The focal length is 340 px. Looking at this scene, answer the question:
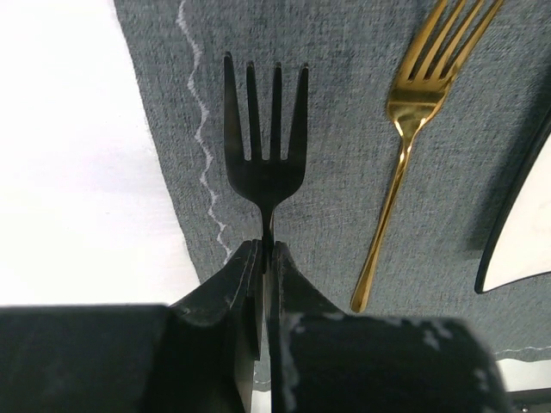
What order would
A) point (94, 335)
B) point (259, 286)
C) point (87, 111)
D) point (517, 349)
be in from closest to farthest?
point (94, 335) → point (259, 286) → point (87, 111) → point (517, 349)

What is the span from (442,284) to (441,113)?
0.142 metres

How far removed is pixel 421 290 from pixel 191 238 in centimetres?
16.5

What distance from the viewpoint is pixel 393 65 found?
12.3 cm

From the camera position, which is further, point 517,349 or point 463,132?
point 517,349

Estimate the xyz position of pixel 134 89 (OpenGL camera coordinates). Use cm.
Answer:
(-5.3, 4.4, -12.2)

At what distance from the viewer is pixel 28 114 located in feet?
0.412

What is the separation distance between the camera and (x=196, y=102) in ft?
0.416

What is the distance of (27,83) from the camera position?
0.118 metres

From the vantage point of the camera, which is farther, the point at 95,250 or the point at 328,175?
the point at 95,250

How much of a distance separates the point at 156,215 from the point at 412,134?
4.94 inches

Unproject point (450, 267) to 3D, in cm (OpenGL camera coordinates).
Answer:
(11.4, -3.8, -22.2)

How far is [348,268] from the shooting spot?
0.212m

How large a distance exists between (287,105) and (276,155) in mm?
28

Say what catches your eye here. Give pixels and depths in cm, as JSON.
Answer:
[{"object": "black fork", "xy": [266, 178], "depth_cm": 11.6}, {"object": "gold fork", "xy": [405, 129], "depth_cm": 14.1}]

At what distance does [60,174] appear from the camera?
0.146 m

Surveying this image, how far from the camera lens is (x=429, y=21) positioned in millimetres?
112

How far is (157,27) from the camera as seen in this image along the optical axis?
0.354 ft
